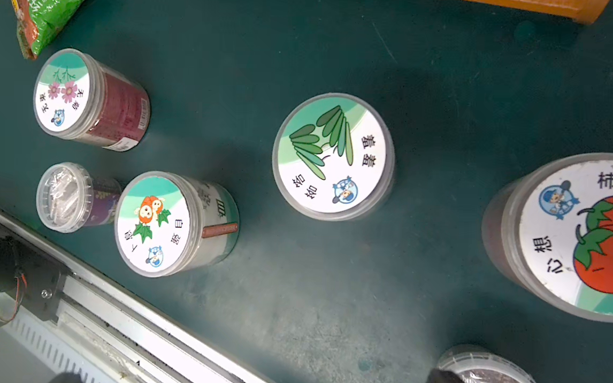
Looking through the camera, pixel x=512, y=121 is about 315mm away.
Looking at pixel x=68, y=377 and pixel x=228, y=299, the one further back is pixel x=228, y=299.
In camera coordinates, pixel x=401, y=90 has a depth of 337mm.
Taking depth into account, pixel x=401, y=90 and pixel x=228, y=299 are 247mm apart.
